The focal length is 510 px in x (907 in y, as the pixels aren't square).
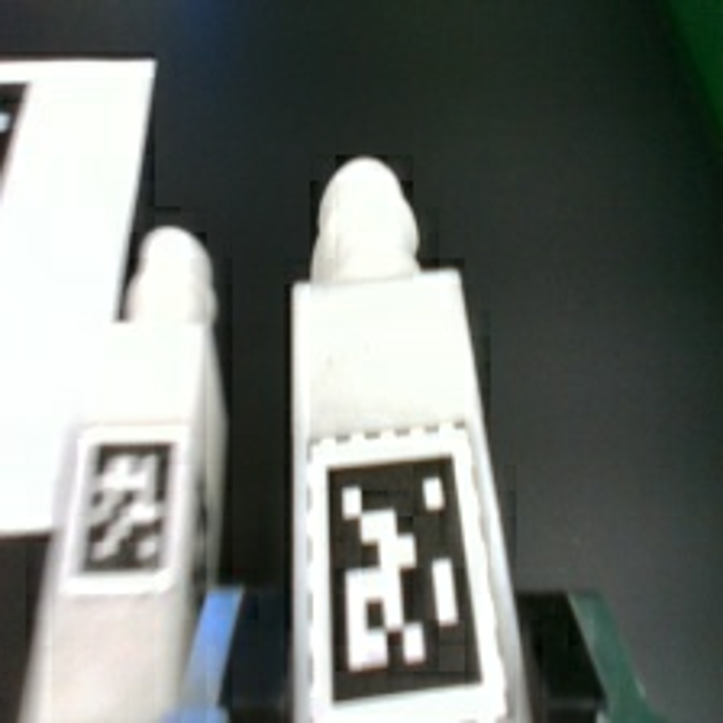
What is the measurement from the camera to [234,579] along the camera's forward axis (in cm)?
14.8

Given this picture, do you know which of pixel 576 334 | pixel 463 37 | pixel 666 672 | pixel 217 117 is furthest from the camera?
pixel 463 37

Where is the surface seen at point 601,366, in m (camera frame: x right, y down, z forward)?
(0.085, 0.002, 0.184)

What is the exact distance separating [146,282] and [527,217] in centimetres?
14.3

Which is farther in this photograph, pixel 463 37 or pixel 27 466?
pixel 463 37

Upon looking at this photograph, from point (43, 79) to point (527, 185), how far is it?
207 millimetres

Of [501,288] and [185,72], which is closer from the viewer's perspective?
[501,288]

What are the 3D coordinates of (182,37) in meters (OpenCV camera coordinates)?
(-0.084, -0.082, 0.233)

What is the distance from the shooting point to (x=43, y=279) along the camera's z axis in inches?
7.15

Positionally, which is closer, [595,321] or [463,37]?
[595,321]

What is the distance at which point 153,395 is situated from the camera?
5.23 inches

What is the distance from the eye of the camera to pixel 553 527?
161 mm

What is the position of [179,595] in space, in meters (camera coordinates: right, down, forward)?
(-0.043, 0.031, 0.117)

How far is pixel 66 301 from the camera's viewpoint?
179mm

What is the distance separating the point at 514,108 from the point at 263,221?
11.6 centimetres

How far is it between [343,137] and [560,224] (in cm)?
9.1

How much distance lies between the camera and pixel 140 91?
0.218m

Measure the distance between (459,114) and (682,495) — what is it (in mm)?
121

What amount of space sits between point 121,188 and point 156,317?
0.069m

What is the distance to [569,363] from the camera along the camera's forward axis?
18.3 cm

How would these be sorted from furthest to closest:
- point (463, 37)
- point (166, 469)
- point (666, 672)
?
point (463, 37) → point (666, 672) → point (166, 469)

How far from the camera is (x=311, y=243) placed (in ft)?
0.640

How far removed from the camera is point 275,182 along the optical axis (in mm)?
205
